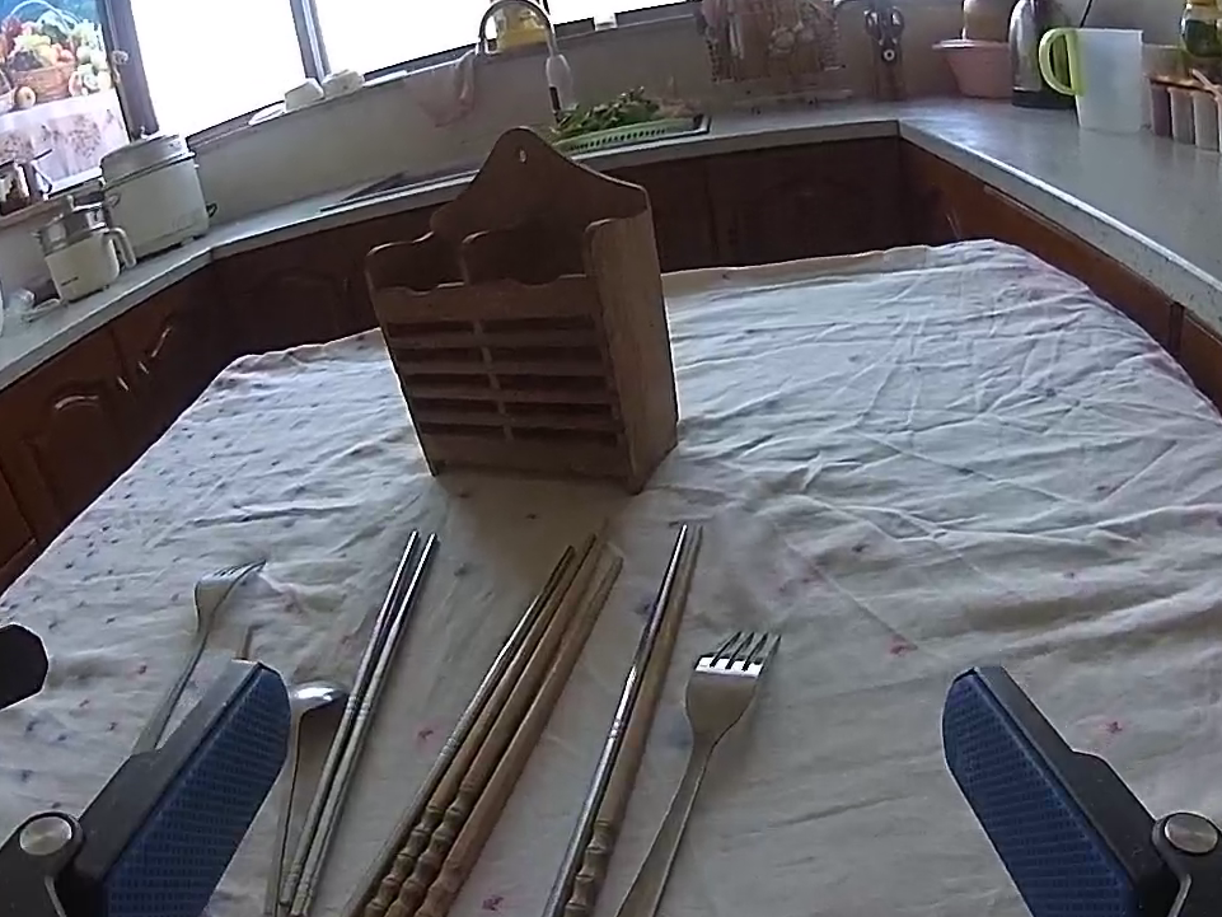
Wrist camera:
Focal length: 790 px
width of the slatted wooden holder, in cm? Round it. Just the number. 16
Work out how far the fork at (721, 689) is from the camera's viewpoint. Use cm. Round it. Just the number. 25
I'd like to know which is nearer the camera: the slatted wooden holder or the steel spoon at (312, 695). steel spoon
